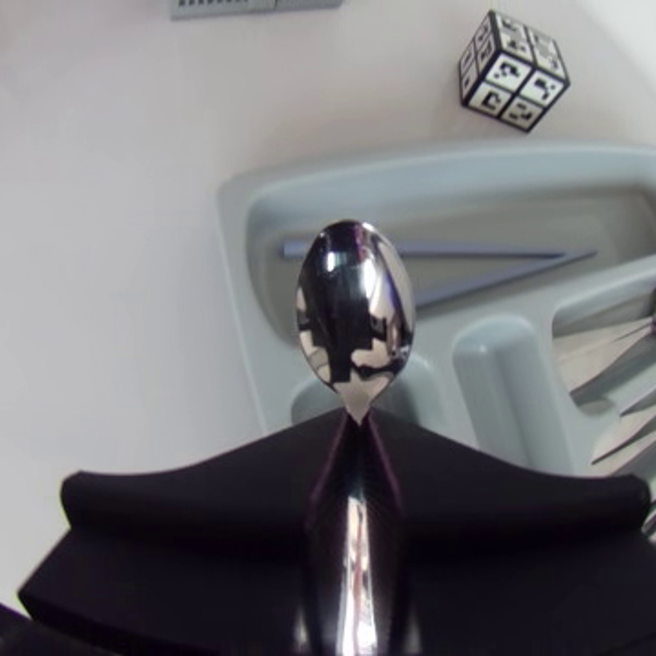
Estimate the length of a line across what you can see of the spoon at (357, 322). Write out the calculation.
Physical span ≈ 2.8 cm
Edges: (297, 322), (414, 322)
Span in the image = 414 − 297 = 117 px
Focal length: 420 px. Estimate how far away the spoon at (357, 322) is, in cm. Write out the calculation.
Depth = focal length × physical span ÷ span in the image = 420 × 2.8 ÷ 117 = 10.1 cm
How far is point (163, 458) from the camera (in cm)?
15.7
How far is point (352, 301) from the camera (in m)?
0.094
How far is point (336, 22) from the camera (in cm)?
27.4
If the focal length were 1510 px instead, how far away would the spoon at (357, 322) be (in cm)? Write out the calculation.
Depth = focal length × physical span ÷ span in the image = 1510 × 2.8 ÷ 117 = 36.1 cm
